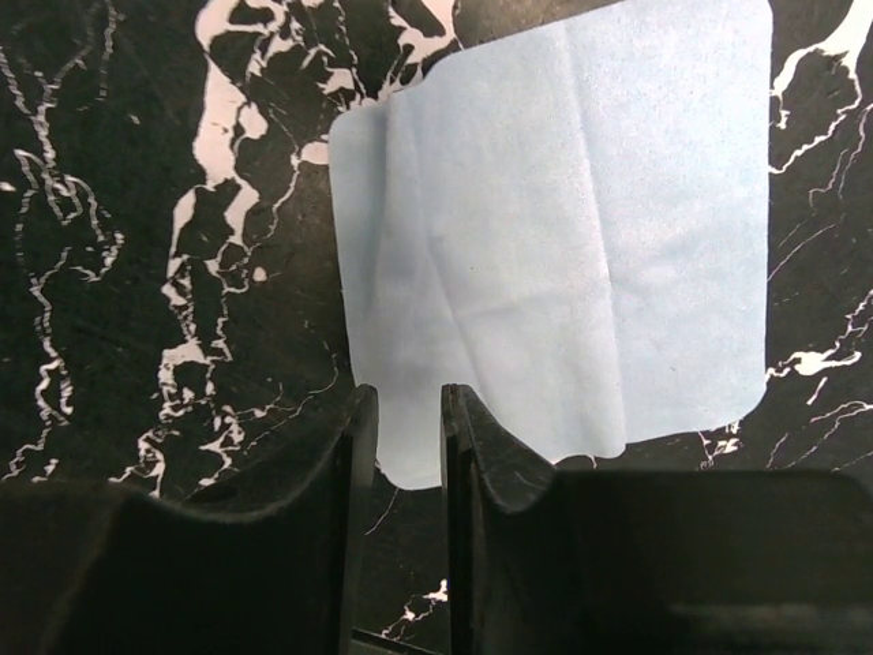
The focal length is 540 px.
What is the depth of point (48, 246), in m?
0.156
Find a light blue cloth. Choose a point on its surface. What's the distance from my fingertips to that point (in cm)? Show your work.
Where the fingertips would meet: at (408, 393), depth: about 14.9 cm
Light blue cloth: at (550, 208), depth: about 15.1 cm
Forward = object depth - fingertip depth = 15.1 - 14.9 = 0.2 cm
Right of the fingertips: about 4.0 cm
Down from the fingertips: about -5.2 cm
Total distance = sqrt(forward^2 + right^2 + down^2) = sqrt(0.2^2 + 4.0^2 + (-5.2)^2) = 6.6 cm
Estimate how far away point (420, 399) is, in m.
0.182
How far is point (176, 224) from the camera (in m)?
0.153
